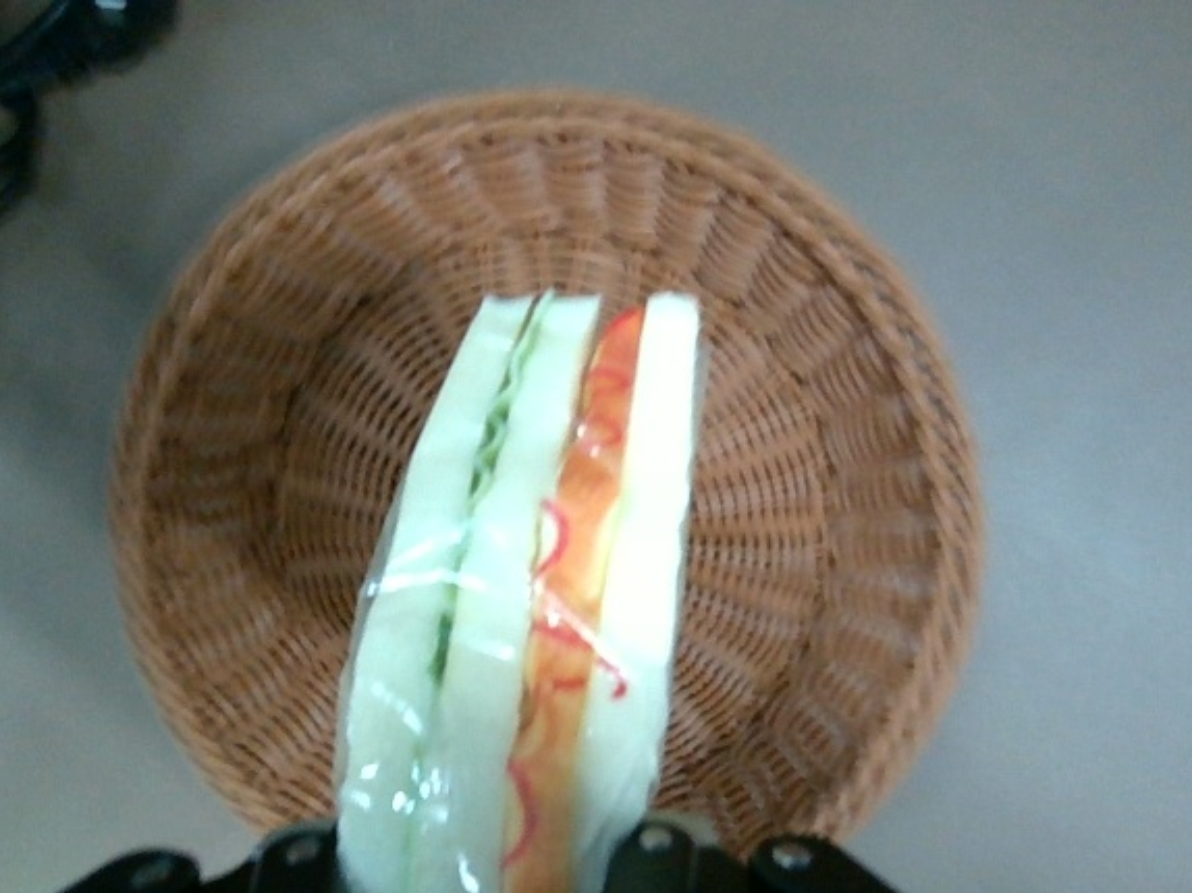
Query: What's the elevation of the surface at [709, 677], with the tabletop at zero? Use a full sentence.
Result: Measured up from the tabletop, the surface at [709, 677] is at 0.016 metres.
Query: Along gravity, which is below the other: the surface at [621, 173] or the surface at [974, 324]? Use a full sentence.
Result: The one that's lower is the surface at [974, 324].
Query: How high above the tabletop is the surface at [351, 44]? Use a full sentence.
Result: The surface at [351, 44] is 0.000 metres above the tabletop.
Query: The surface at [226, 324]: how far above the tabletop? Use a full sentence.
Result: The surface at [226, 324] is 0.040 metres above the tabletop.
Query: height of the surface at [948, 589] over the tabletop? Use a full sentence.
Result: The surface at [948, 589] is 0.057 metres above the tabletop.
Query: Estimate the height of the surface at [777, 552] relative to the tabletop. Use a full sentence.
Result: Measured up from the tabletop, the surface at [777, 552] is at 0.015 metres.
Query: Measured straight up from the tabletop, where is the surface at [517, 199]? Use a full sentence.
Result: The surface at [517, 199] is 0.023 metres above the tabletop.
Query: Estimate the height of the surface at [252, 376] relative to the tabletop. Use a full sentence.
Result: Measured up from the tabletop, the surface at [252, 376] is at 0.026 metres.
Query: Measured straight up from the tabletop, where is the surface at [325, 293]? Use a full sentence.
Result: The surface at [325, 293] is 0.021 metres above the tabletop.
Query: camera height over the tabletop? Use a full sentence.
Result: The lens's height over the tabletop is 0.317 metres.
